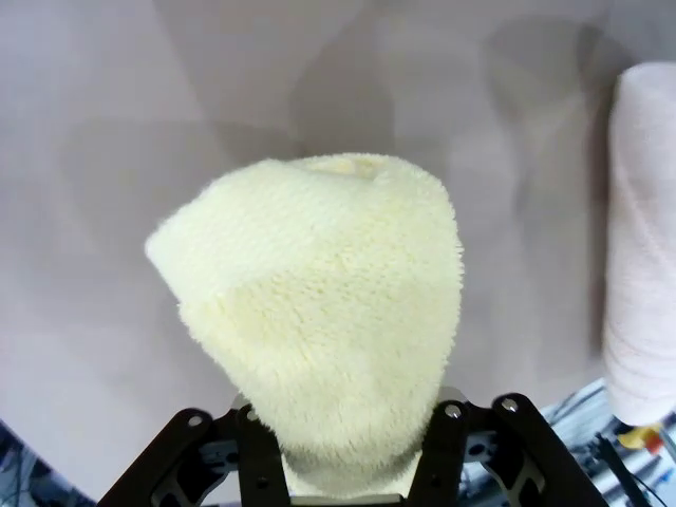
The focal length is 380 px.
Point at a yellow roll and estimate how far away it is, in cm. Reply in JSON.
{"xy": [318, 318], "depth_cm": 9.2}
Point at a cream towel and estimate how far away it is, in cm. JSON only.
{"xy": [644, 265], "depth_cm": 13.6}
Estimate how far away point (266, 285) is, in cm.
9.2
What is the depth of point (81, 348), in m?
0.19
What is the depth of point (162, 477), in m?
0.08
